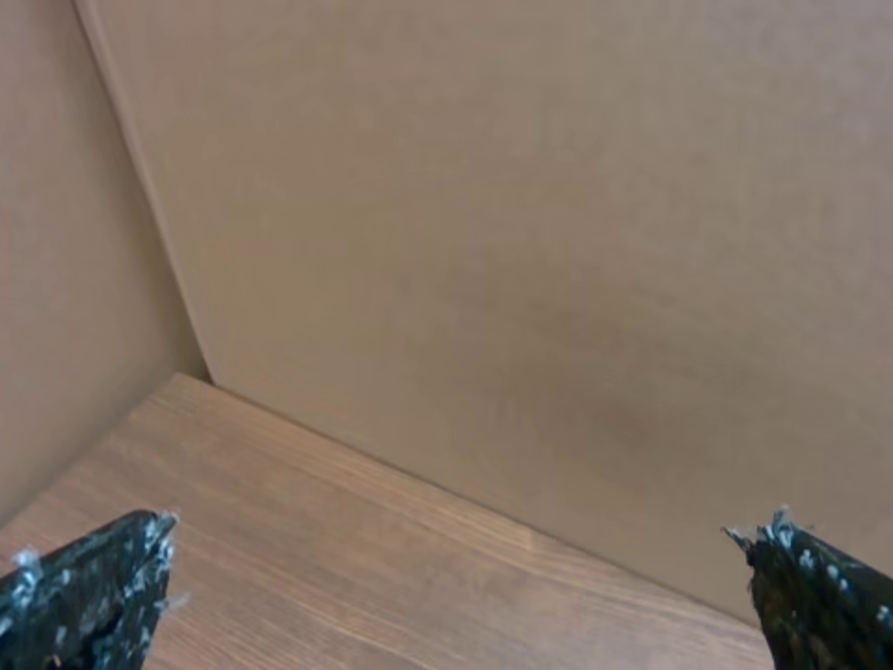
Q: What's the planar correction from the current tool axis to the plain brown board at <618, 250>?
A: Right: 95 millimeters; down: 49 millimeters.
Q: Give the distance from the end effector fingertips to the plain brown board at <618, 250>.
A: Roughly 320 millimeters.
